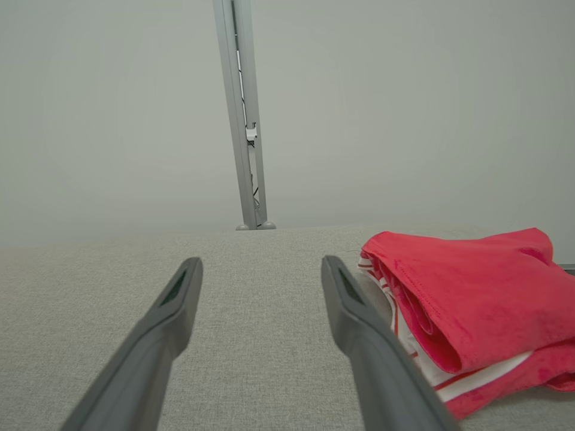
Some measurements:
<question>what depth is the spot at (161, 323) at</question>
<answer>In this image, the depth of the spot at (161, 323) is roughly 7 cm.</answer>
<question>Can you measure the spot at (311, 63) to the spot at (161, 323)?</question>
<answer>The straight-line distance between the spot at (311, 63) and the spot at (161, 323) is 71 cm.</answer>
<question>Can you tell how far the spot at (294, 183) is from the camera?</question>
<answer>The range from the camera to the spot at (294, 183) is 79 cm.</answer>
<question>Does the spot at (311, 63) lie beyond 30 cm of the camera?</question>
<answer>Yep</answer>
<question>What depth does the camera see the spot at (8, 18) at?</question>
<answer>The image puts the spot at (8, 18) at a depth of 60 cm.</answer>
